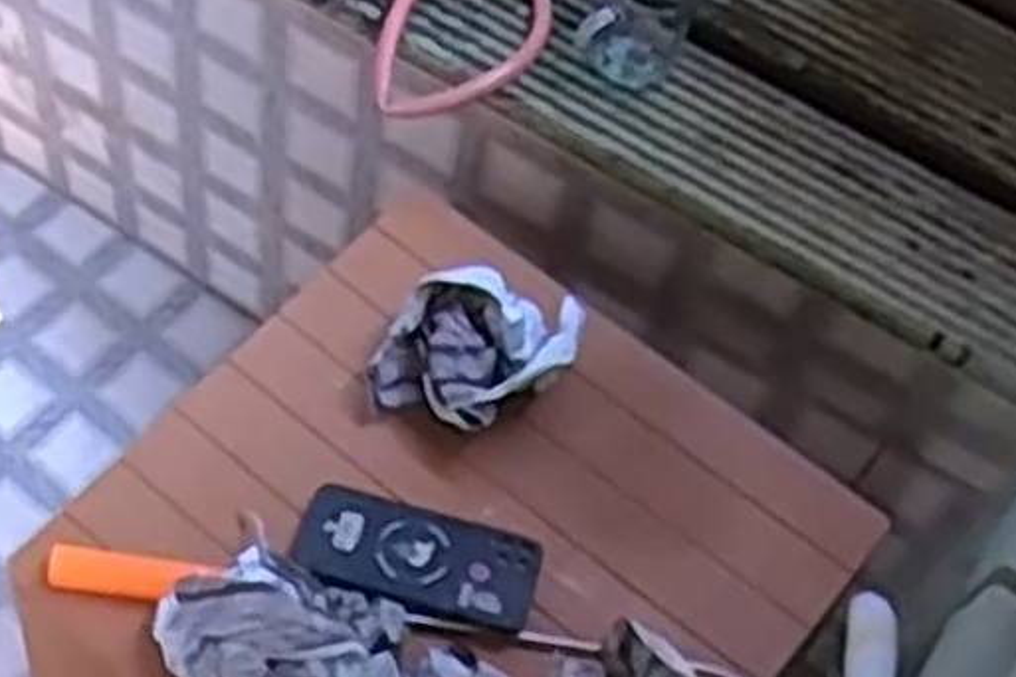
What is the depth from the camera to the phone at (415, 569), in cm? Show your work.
Opposite edges: (296, 527), (535, 594)
True size parallel to the image plane: about 17.4 cm
Apparent size = sqrt((535 - 296)^2 + (594 - 527)^2) = 248 px
Focal length: about 1550 px
Depth = focal length * true size / apparent size = 1550 * 17.4 / 248 = 108.7 cm
